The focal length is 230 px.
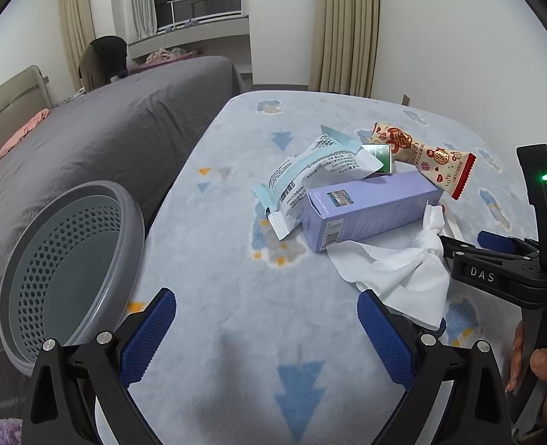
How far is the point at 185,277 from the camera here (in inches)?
6.72

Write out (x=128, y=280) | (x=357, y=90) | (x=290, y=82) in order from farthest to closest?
(x=290, y=82)
(x=357, y=90)
(x=128, y=280)

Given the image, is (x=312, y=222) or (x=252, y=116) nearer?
(x=312, y=222)

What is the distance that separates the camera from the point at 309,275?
0.173 metres

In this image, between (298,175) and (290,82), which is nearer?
(298,175)

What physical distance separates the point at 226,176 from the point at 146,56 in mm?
2685

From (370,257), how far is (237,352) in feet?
0.412

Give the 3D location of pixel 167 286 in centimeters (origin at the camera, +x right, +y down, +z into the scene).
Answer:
(-8.5, 5.1, 16.4)

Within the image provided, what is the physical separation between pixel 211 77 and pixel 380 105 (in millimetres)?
716

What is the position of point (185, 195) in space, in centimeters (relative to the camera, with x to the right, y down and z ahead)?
(-9.6, -3.0, 23.6)

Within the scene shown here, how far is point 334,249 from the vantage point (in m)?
0.186

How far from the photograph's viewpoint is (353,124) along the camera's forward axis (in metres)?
0.358

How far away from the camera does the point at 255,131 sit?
33.2 centimetres

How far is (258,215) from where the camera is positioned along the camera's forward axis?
215mm

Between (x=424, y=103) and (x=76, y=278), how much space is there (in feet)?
4.722

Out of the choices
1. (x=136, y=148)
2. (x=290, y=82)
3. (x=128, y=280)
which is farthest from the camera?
(x=290, y=82)

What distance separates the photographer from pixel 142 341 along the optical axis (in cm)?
6.8

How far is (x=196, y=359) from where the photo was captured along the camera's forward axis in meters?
0.128

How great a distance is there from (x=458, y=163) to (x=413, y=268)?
0.364 ft

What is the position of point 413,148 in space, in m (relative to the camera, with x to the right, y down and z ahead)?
(0.139, -0.074, 0.186)

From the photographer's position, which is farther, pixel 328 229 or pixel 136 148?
pixel 136 148

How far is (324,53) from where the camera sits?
143.3 centimetres

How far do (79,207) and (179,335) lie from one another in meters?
0.270
